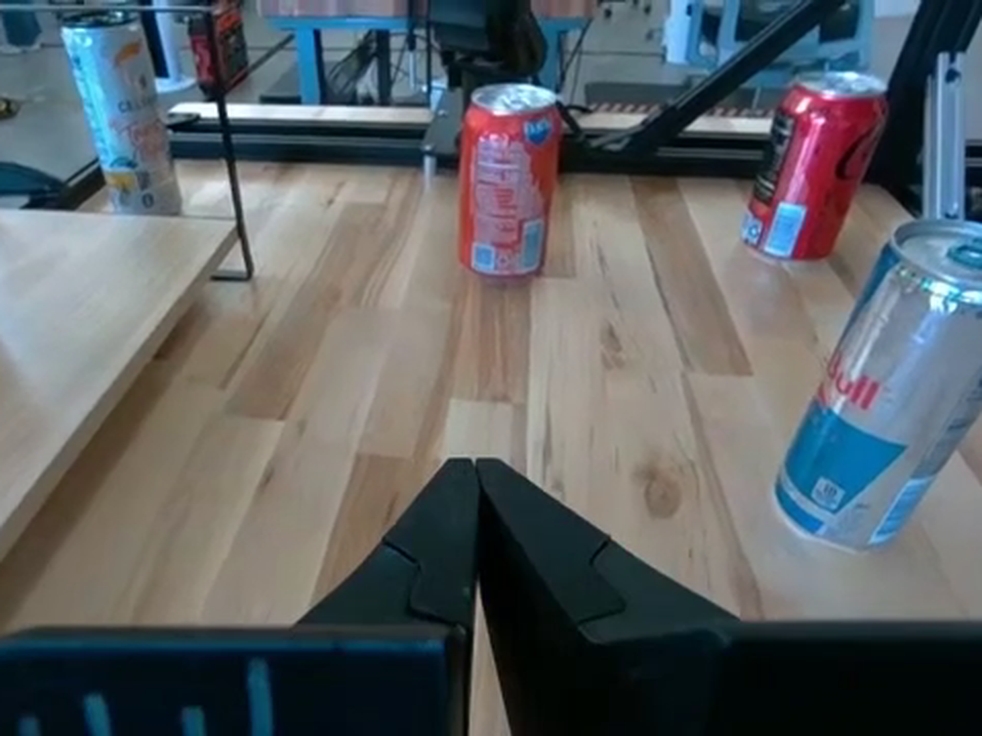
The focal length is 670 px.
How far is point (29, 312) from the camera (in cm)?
38.2
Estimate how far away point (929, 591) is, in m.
0.277
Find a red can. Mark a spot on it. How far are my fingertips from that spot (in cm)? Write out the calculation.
Where the fingertips would meet: pixel (478, 490), depth ≈ 11.0 cm
Red can: pixel (829, 121), depth ≈ 43.0 cm
Forward = object depth - fingertip depth = 43.0 - 11.0 = 32.0 cm
Right of the fingertips ≈ 26.0 cm
Down from the fingertips ≈ -18.4 cm
Distance = sqrt(forward^2 + right^2 + down^2) = sqrt(32.0^2 + 26.0^2 + (-18.4)^2) = 45.2 cm
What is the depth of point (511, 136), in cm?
41.4
